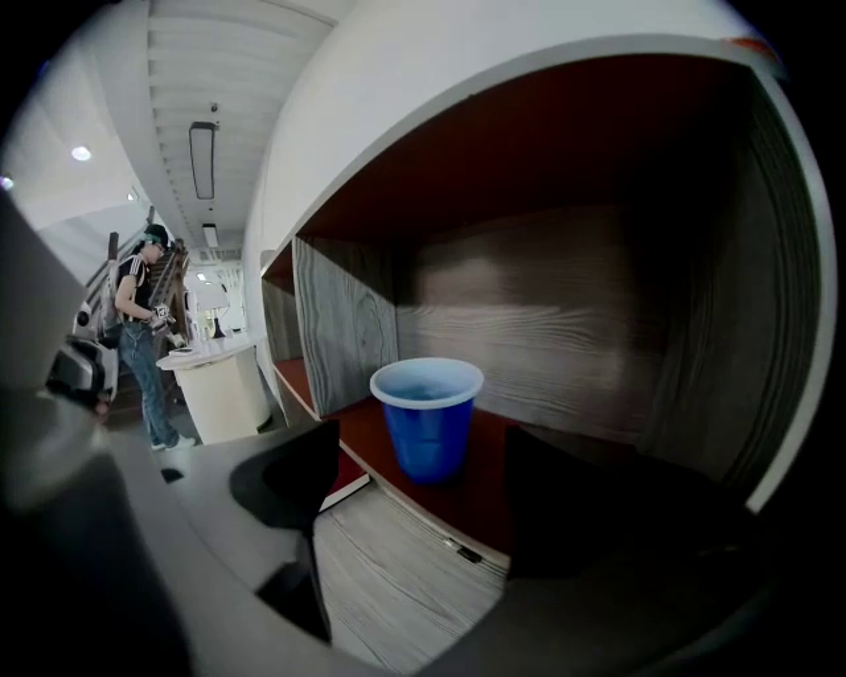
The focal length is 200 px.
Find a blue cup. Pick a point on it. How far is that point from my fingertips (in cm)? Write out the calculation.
Where the fingertips would meet: pixel (408, 427), depth ≈ 10.7 cm
Blue cup: pixel (426, 422), depth ≈ 10.6 cm
Ahead = object depth - fingertip depth = 10.6 - 10.7 = -0.1 cm
Right of the fingertips ≈ 1.0 cm
Down from the fingertips ≈ -0.4 cm
Straight-line distance = sqrt(ahead^2 + right^2 + down^2) = sqrt((-0.1)^2 + 1.0^2 + (-0.4)^2) = 1.1 cm
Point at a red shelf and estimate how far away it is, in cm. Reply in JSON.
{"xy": [485, 479], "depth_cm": 12.2}
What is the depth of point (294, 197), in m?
0.543
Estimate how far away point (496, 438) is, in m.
0.164
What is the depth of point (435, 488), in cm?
11.9
